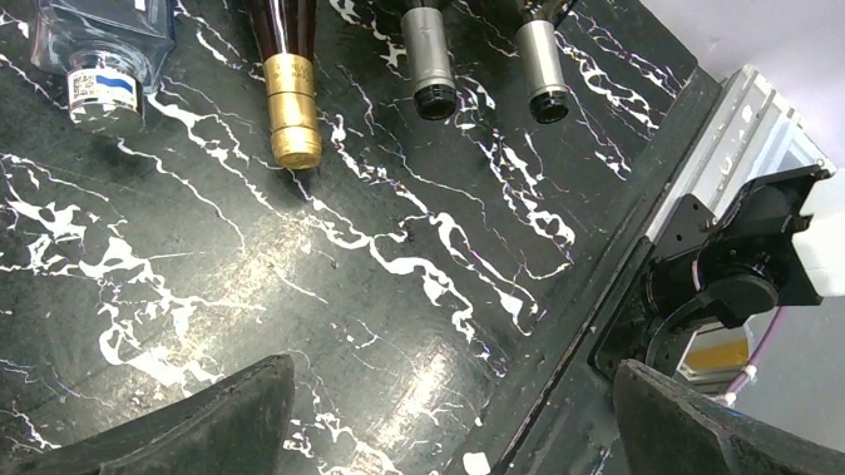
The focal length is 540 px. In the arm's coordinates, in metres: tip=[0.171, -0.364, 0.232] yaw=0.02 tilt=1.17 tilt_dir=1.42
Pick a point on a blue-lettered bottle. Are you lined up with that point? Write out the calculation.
Blue-lettered bottle: pixel (103, 38)
Going straight down, the gripper lands at: (325, 413)
Offset right in the picture ≈ -0.134 m
Offset up in the picture ≈ 0.177 m
Picture right, in the arm's axes = (cos(yaw), sin(yaw)) = (cos(0.02), sin(0.02)) = (1.000, 0.020)
Picture up, in the arm's axes = (-sin(yaw), cos(yaw)) = (-0.020, 1.000)
Move = offset right × picture right + offset up × picture up = -0.134 × (1.000, 0.020) + 0.177 × (-0.020, 1.000) = (-0.138, 0.174) m
Goal = tip + move = (0.171, -0.364) + (-0.138, 0.174) = (0.033, -0.190) m
Length of the move = √((-0.138)² + 0.174²) = 0.222 m
Lined up (within 0.02 m)? 0.222 ≥ 0.02, so no
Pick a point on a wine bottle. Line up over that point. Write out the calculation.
Wine bottle: pixel (287, 80)
Going straight down, the gripper lands at: (325, 413)
Offset right in the picture ≈ -0.044 m
Offset up in the picture ≈ 0.191 m
Picture right, in the arm's axes = (cos(yaw), sin(yaw)) = (cos(0.02), sin(0.02)) = (1.000, 0.020)
Picture up, in the arm's axes = (-sin(yaw), cos(yaw)) = (-0.020, 1.000)
Move = offset right × picture right + offset up × picture up = -0.044 × (1.000, 0.020) + 0.191 × (-0.020, 1.000) = (-0.048, 0.190) m
Goal = tip + move = (0.171, -0.364) + (-0.048, 0.190) = (0.123, -0.174) m
Length of the move = √((-0.048)² + 0.190²) = 0.196 m
Lined up before the move (within 0.02 m)? 0.196 ≥ 0.02, so no
